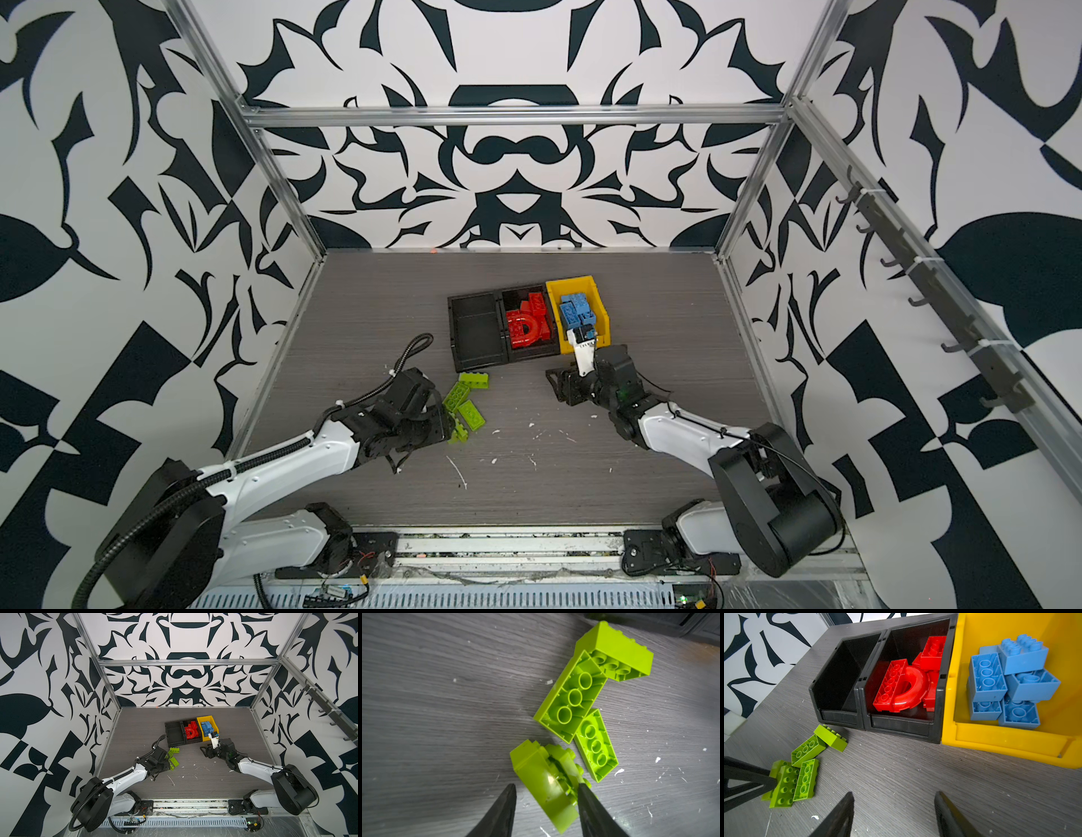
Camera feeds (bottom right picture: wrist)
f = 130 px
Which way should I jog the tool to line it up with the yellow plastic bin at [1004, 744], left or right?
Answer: right
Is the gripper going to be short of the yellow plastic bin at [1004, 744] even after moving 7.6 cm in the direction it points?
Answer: Nope
